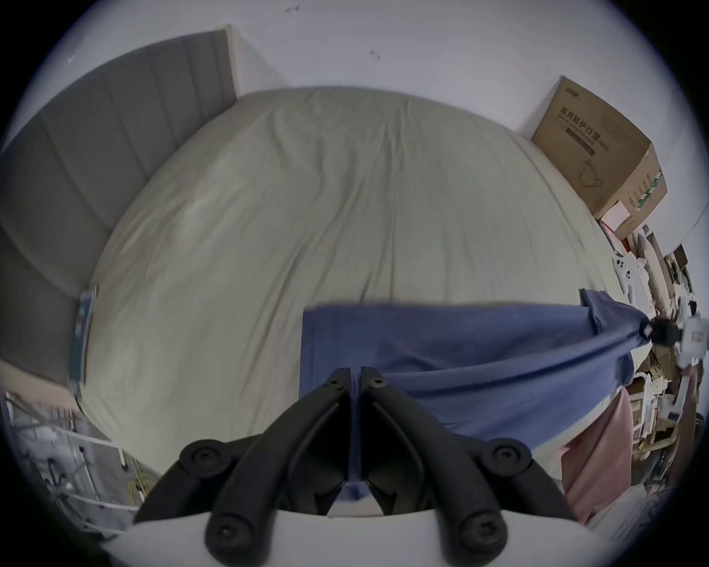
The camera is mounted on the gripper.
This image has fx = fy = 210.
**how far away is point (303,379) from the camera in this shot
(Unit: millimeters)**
Its depth is about 173 millimeters.

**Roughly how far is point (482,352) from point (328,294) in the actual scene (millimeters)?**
About 174 millimeters apart.

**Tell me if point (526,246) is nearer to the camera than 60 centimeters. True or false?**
true

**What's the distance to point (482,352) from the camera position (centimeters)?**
Close to 19.2 centimeters.

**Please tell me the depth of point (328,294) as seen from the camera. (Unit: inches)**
It's 8.4 inches away.

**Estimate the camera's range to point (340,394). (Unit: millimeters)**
81 millimeters or so.

